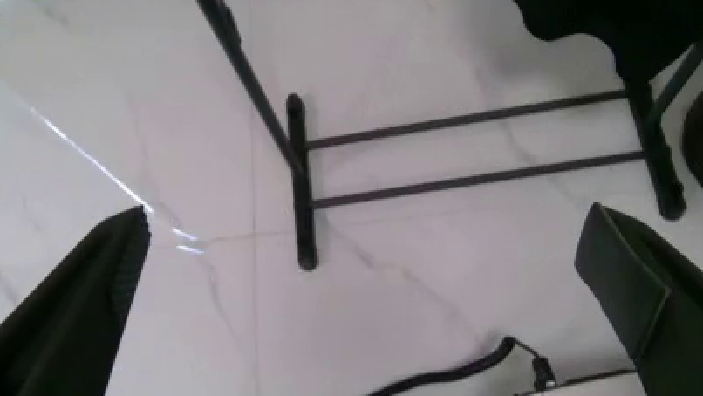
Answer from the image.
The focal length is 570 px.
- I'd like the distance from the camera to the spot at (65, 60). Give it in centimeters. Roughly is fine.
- The camera is 145 cm from the spot at (65, 60).
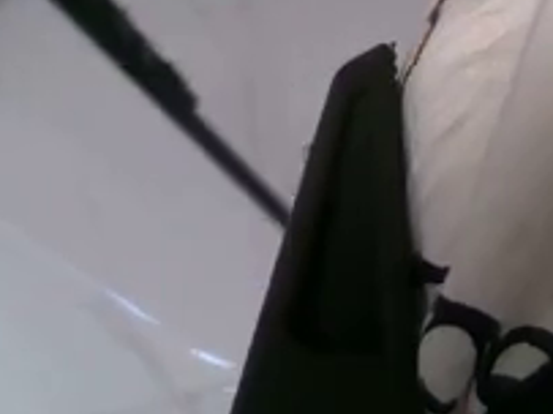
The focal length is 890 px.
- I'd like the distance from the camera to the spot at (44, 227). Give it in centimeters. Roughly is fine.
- The camera is 148 cm from the spot at (44, 227).
